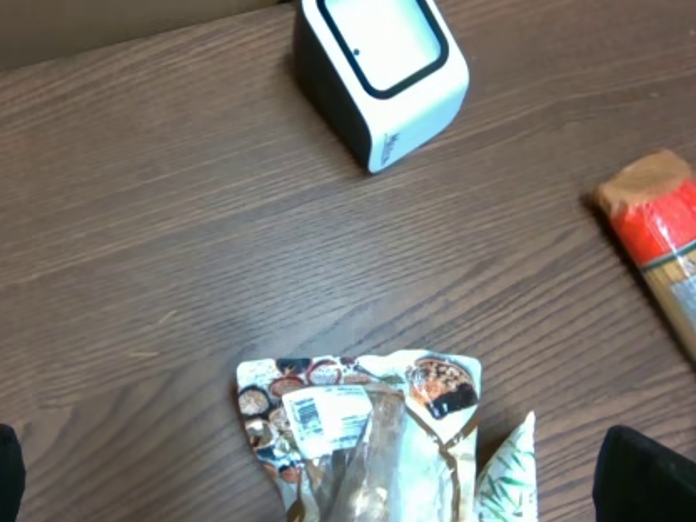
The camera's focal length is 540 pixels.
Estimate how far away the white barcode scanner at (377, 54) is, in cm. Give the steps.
True span ≈ 10.5 cm
Opposite edges: (307, 93), (442, 20)
Span in pixels = √((442 - 307)² + (93 - 20)²) = 153 px
Depth = focal length × true span / span in pixels = 540 × 10.5 / 153 = 37.1 cm
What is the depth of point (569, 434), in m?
0.367
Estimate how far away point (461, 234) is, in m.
0.401
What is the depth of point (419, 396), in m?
0.333
